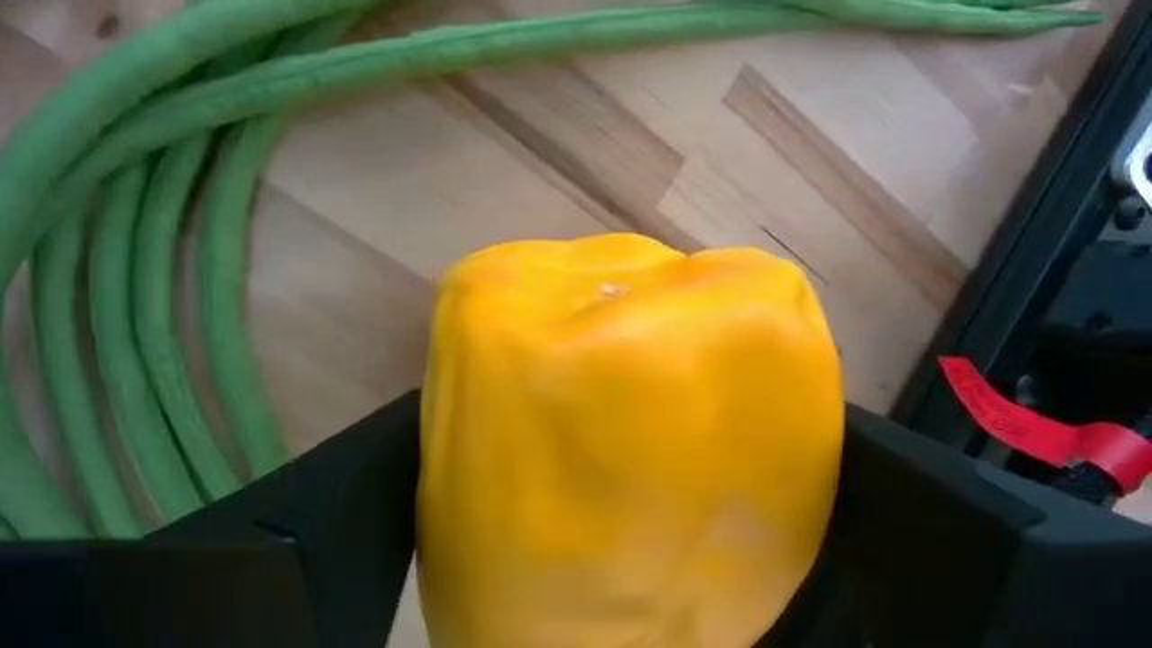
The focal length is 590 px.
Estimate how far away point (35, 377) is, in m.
0.114
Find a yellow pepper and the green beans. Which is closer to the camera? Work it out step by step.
Yellow pepper: pixel (629, 441), depth ≈ 7.4 cm
Green beans: pixel (126, 270), depth ≈ 11.3 cm
Compare the depths: 7.4 < 11.3
Answer: yellow pepper
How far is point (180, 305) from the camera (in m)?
0.118
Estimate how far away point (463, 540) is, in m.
0.077
